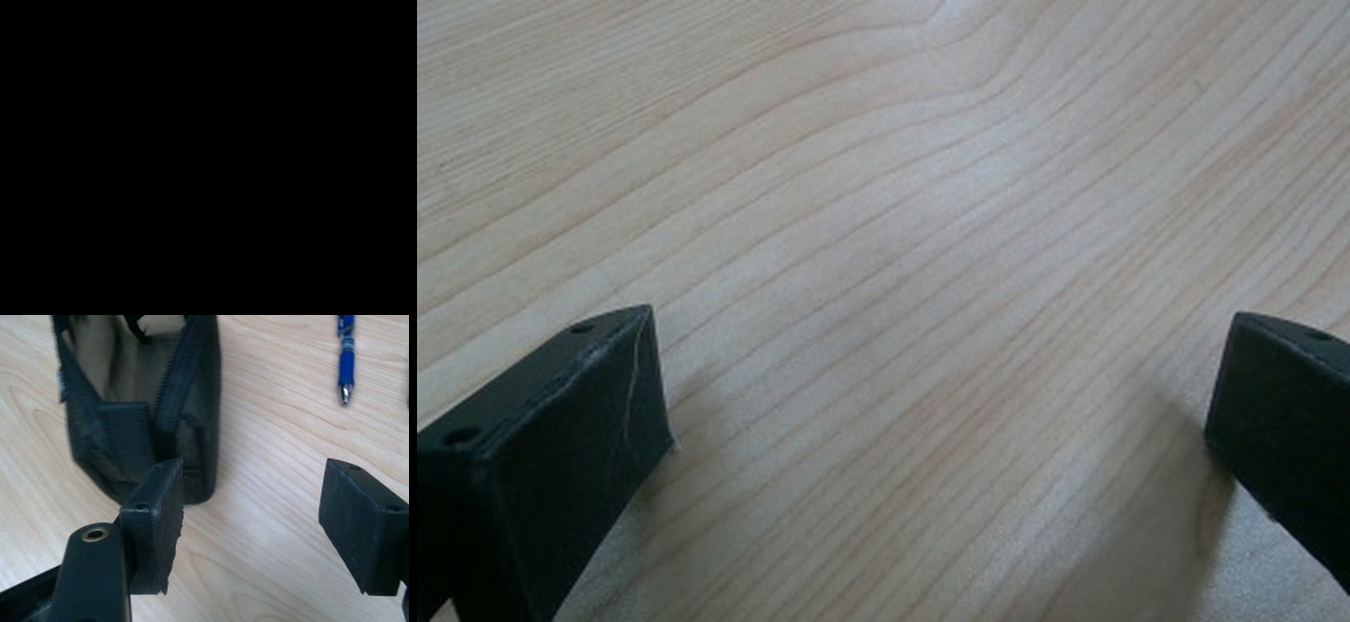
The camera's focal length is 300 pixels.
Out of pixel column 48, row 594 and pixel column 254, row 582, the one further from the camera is pixel column 254, row 582.
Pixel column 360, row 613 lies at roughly 0.13 m from the camera.
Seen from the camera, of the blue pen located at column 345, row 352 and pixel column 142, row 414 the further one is the blue pen located at column 345, row 352.
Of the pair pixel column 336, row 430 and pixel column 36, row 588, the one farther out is pixel column 336, row 430.
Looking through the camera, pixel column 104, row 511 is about 0.18 m away.
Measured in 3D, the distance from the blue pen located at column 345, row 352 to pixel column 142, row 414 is 0.19 m.
